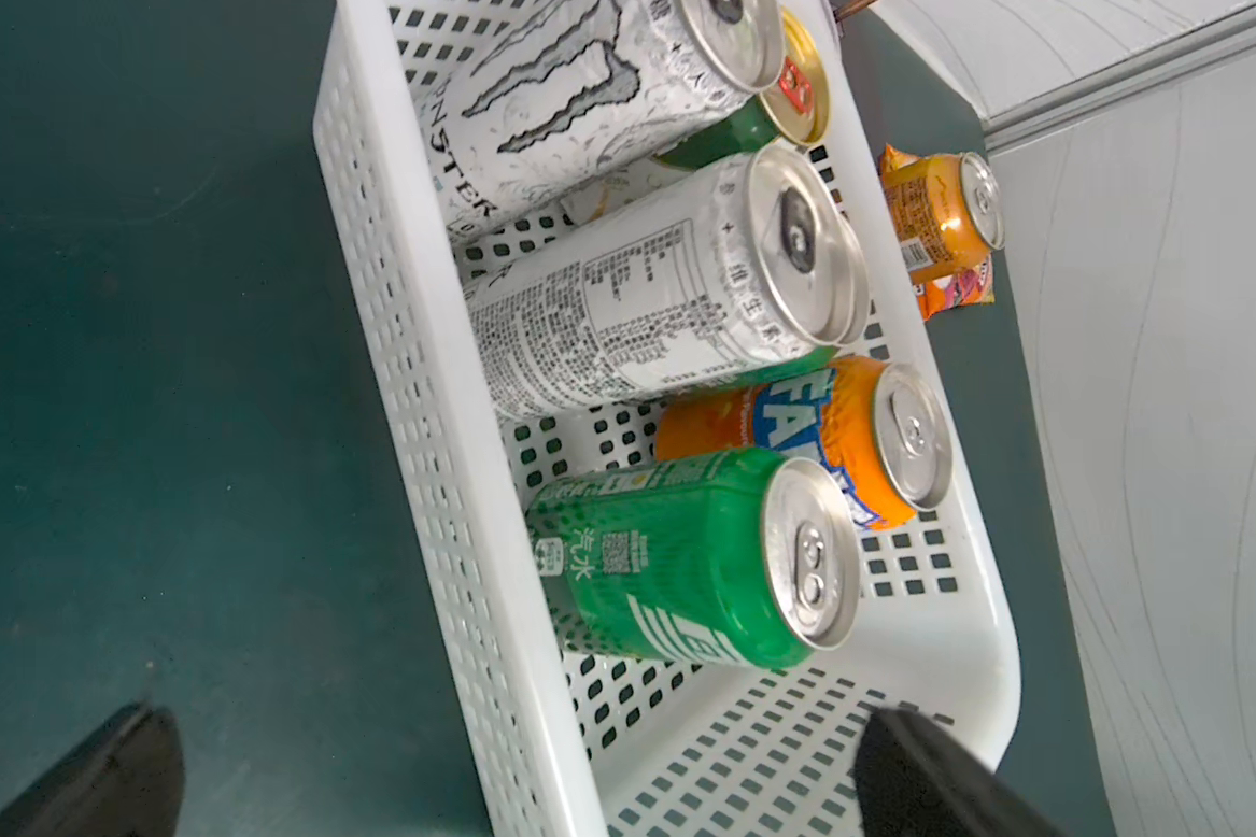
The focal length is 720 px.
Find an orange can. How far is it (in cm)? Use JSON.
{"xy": [944, 207], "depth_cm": 38.6}
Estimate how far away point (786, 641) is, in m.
0.211
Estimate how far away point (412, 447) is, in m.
0.245
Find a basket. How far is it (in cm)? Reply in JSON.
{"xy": [664, 776], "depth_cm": 29.1}
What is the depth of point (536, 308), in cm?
23.1
